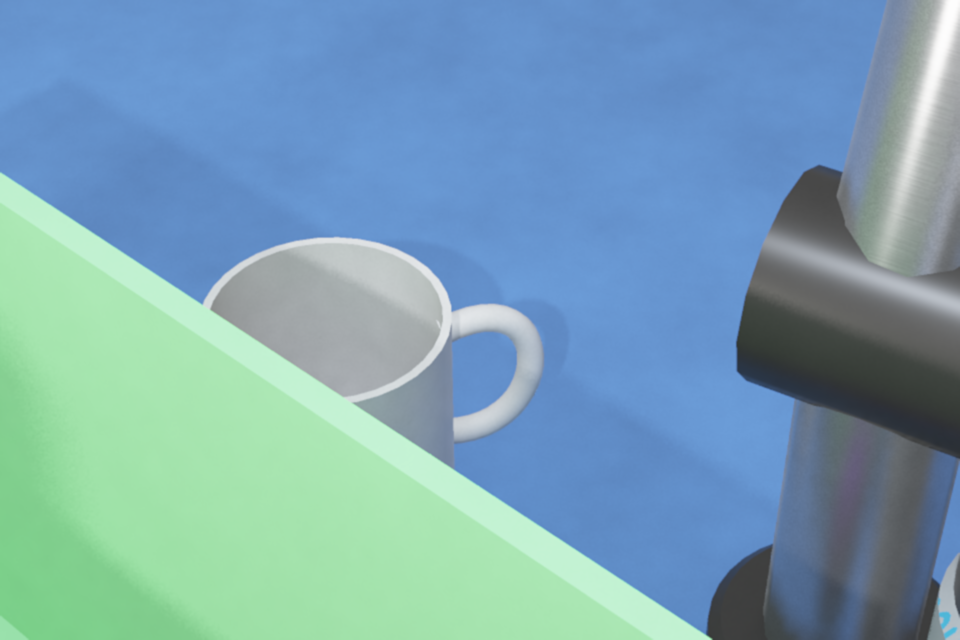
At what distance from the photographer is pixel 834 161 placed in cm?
86.6

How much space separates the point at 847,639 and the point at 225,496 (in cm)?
21.2

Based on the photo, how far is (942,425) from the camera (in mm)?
502

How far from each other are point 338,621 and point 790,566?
16.8 cm

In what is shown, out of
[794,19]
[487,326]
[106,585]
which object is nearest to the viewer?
[106,585]

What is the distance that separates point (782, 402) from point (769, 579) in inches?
5.91

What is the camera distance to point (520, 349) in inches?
26.92

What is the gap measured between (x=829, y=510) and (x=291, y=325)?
0.23m

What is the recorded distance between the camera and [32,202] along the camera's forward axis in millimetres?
489

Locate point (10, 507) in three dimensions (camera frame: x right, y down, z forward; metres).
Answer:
(-0.150, 0.060, 0.601)

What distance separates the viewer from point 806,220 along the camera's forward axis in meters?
0.51

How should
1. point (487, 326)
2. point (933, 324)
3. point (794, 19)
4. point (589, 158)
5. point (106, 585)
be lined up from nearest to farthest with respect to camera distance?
point (933, 324)
point (106, 585)
point (487, 326)
point (589, 158)
point (794, 19)

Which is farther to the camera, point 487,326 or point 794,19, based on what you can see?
point 794,19

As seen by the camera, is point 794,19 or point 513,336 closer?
point 513,336

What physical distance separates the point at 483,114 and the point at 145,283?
1.468 feet

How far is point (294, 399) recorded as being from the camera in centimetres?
43.4

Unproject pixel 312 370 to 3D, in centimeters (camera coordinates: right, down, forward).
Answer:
(-6.4, 1.9, 72.0)

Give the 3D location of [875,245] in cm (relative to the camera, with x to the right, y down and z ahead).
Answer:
(10.5, -2.0, 49.9)

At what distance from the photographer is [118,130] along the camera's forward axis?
2.909 ft

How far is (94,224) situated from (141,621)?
30.1 centimetres

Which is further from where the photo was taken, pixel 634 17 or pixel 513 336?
pixel 634 17

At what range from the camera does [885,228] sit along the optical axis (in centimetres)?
49.7

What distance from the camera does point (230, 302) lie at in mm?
671
